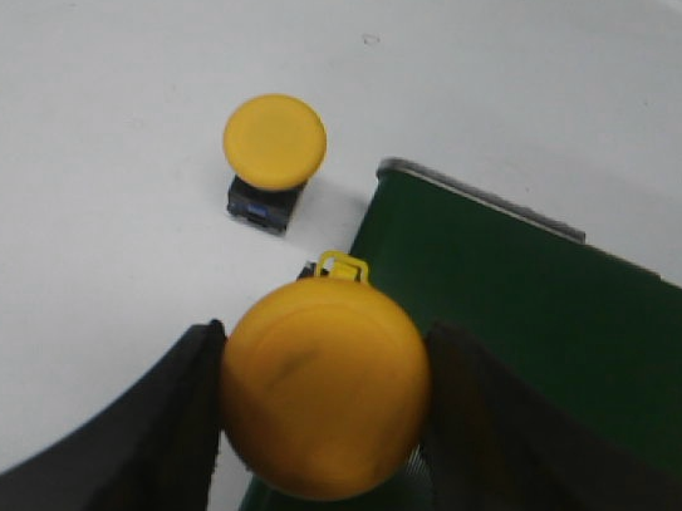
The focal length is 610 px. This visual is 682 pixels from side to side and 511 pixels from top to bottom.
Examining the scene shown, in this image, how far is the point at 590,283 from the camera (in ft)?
0.78

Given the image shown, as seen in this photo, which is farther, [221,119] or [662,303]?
[221,119]

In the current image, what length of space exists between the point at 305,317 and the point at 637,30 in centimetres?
32.0

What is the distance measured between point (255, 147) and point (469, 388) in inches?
5.79

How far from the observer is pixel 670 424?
230 millimetres

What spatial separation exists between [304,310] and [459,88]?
0.796ft

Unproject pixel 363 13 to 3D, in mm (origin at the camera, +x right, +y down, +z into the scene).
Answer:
(12, -131, 327)

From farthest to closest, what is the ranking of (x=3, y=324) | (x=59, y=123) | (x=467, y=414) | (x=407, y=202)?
(x=59, y=123) > (x=3, y=324) > (x=407, y=202) > (x=467, y=414)

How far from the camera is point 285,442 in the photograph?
0.370ft

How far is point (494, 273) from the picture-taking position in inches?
9.15

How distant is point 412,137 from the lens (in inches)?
12.45

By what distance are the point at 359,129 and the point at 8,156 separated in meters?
0.17

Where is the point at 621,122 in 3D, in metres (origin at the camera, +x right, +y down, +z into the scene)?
(0.150, -0.071, 0.333)

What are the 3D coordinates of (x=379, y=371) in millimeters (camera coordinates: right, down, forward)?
(7, 21, 114)

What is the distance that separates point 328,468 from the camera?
0.11 meters

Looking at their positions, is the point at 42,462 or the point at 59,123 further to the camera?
the point at 59,123

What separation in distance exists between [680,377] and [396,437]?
0.544ft

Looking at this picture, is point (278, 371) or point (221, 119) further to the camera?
point (221, 119)

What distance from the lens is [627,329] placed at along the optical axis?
9.25 inches

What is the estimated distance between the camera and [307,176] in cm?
22.7

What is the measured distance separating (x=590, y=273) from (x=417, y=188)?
7.3 centimetres

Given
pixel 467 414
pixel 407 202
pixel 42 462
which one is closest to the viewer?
pixel 42 462

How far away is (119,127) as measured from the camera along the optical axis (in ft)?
0.97
